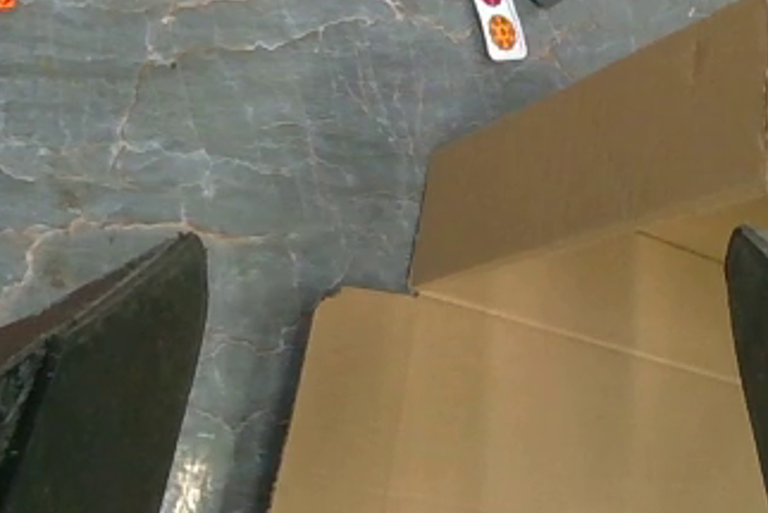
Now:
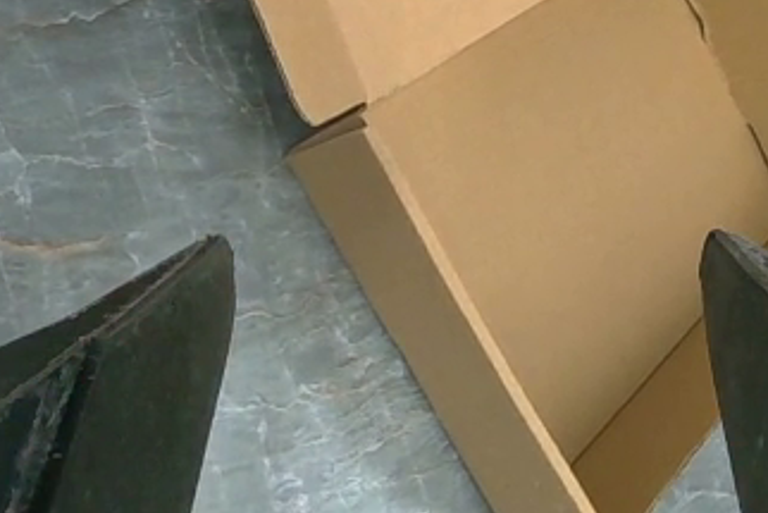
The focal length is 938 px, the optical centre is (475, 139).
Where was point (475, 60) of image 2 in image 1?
hidden
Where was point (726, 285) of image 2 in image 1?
on the gripper
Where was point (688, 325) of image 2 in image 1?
out of view
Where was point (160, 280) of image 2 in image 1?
on the gripper
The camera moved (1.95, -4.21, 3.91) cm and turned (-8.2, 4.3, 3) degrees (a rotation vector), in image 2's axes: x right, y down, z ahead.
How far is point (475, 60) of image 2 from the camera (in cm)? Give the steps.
In image 1: hidden, so can't triangulate
Depth ≈ 41.3 cm
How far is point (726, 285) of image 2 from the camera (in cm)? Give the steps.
In image 1: it moves with the camera, so can't triangulate
Depth ≈ 13.6 cm
